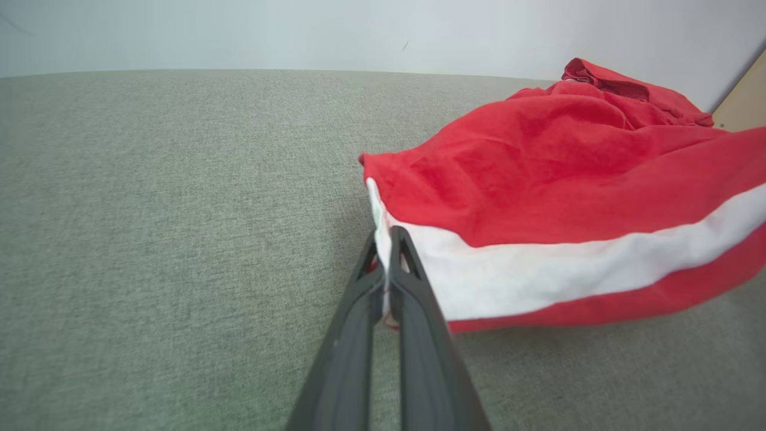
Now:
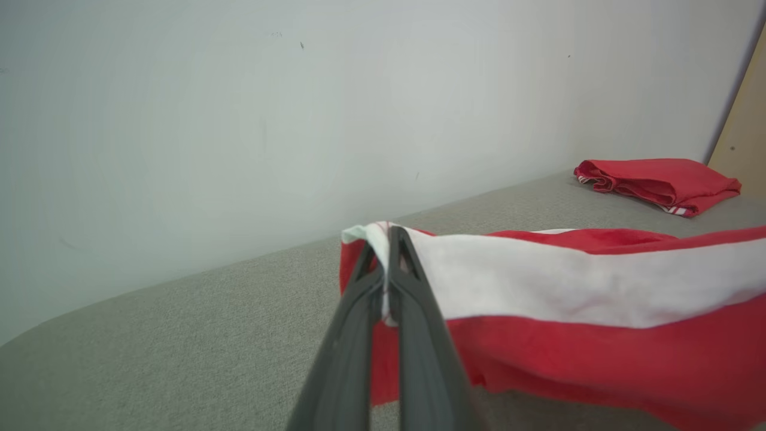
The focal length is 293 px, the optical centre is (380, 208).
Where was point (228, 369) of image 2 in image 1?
[155, 116]
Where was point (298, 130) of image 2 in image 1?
out of view
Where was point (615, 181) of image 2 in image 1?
[597, 81]
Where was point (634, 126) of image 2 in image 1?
[637, 63]
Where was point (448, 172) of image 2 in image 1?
[436, 49]
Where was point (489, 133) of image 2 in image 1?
[490, 18]
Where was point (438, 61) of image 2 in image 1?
out of view
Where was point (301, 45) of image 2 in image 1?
out of view
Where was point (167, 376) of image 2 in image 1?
[91, 113]
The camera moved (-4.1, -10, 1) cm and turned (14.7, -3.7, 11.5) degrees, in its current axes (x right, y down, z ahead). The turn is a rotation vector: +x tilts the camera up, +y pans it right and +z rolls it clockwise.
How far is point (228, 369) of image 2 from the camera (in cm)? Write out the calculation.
Same point in image 1: (155, 116)
Lens distortion: small
With the camera's turn undone = (155, 116) rotated by (-14.7, 3.7, -11.5) degrees = (183, 237)
Parallax in y = 237 − 369 = -132 px
Pixels from centre = 237 − 208 = 29 px
Depth = (focal length × move down − pixels from centre × move ahead) / parallax = (293 × (-10) − 29 × 1) / (-132) = (-2930 − 29) / (-132) = -2959 / (-132) = 22.4 cm
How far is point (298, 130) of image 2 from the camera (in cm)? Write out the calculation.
Same point in image 1: out of view, so can't triangulate
Depth by eye ≈ 45.7 cm
